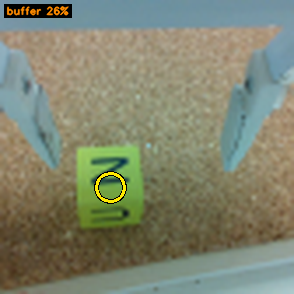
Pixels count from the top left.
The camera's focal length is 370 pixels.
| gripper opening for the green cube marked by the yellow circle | 3.3 centimetres. |
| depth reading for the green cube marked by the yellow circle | 19.6 centimetres. |
